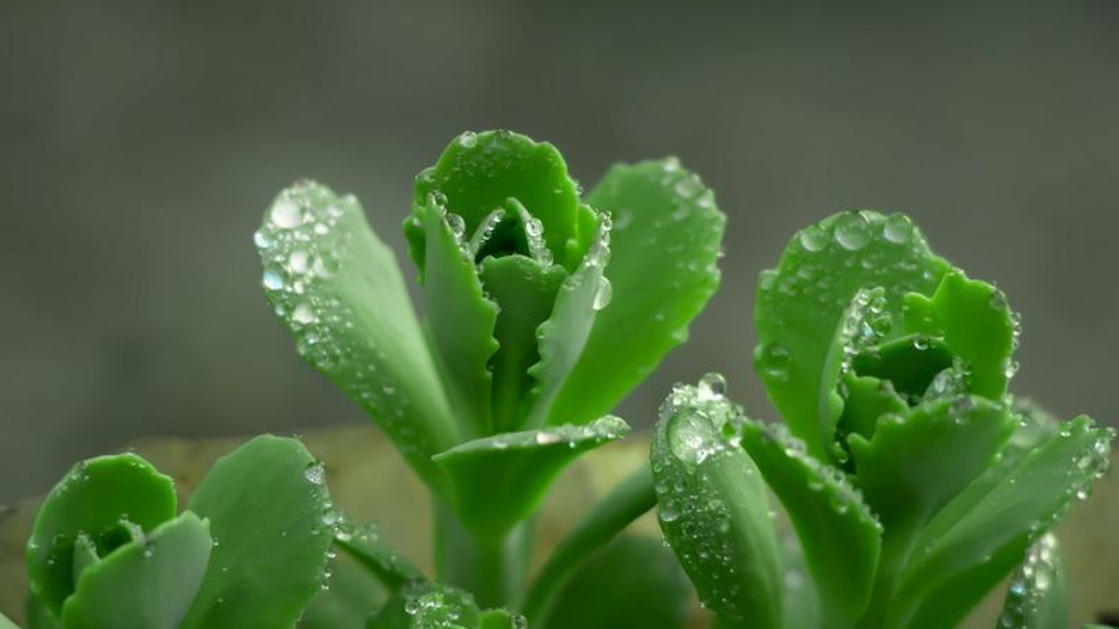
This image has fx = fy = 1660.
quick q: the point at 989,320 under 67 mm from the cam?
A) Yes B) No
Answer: B) No
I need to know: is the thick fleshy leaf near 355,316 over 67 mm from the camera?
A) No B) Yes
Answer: B) Yes
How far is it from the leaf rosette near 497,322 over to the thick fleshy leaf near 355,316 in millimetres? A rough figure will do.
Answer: 14 mm
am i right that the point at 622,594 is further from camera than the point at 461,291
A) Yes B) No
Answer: A) Yes
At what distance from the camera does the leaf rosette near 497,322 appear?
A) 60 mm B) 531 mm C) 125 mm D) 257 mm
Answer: C) 125 mm
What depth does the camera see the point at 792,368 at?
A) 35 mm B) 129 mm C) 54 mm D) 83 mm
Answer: B) 129 mm
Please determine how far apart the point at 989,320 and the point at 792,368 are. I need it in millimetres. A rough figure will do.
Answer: 17 mm
